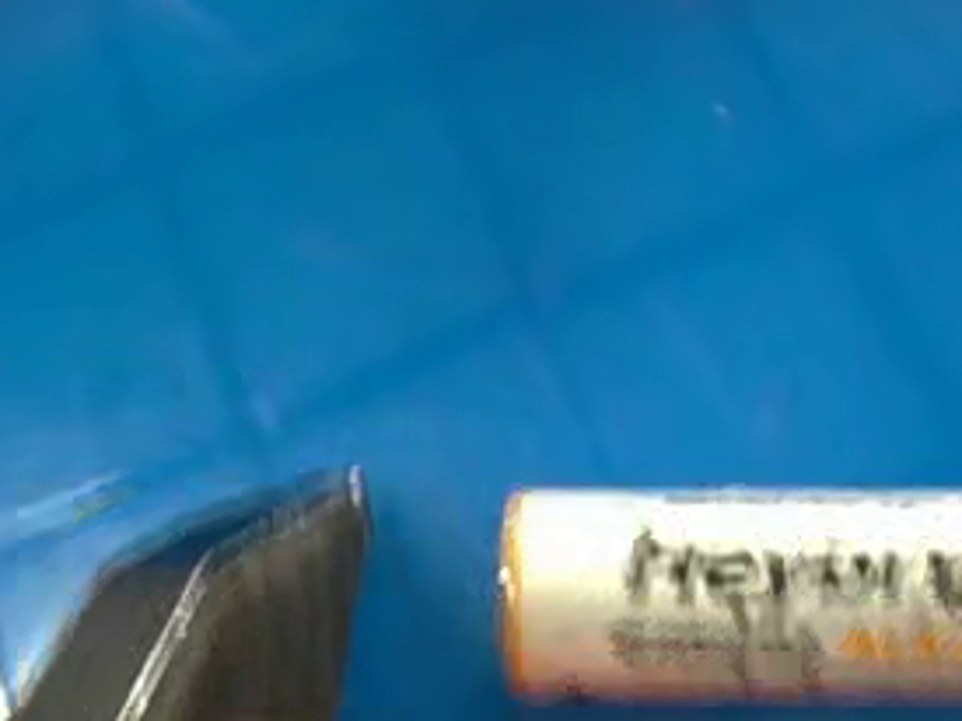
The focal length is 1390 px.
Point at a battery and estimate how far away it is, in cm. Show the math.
Location: (638, 593)
Edges: (864, 495), (864, 698)
Size in the image = 698 − 495 = 203 px
Real size ≈ 1.4 cm
Depth = focal length × real size ÷ size in the image = 1390 × 1.4 ÷ 203 = 9.6 cm
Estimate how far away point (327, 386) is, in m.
0.113
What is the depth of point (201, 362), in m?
0.115
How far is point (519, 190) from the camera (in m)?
0.118
